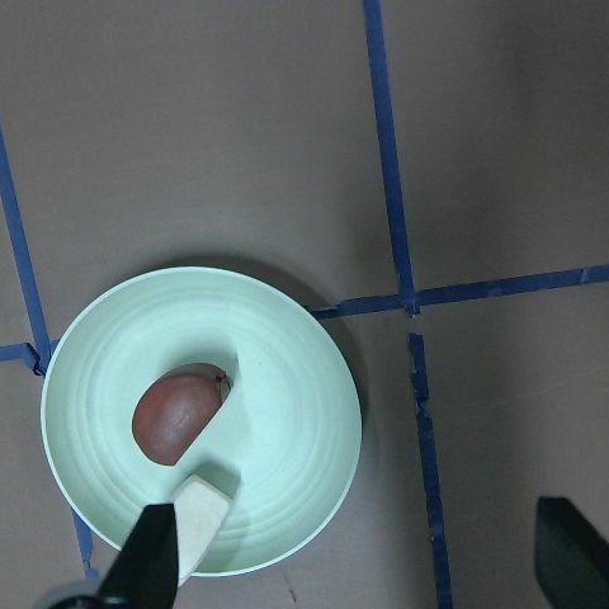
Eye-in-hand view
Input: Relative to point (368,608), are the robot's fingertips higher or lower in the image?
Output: Higher.
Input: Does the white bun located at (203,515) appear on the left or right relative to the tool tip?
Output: left
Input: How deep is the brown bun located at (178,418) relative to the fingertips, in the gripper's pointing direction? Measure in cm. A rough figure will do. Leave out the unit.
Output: 19
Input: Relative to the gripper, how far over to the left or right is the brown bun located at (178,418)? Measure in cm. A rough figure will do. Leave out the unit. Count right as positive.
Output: -9
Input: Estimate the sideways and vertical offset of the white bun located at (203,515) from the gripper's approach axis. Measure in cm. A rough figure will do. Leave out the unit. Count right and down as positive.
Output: -8, 10
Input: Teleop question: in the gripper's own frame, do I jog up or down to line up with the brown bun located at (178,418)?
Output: down
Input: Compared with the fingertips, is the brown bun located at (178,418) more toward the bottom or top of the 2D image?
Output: Top.
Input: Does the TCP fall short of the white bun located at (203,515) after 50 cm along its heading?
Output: Nope.
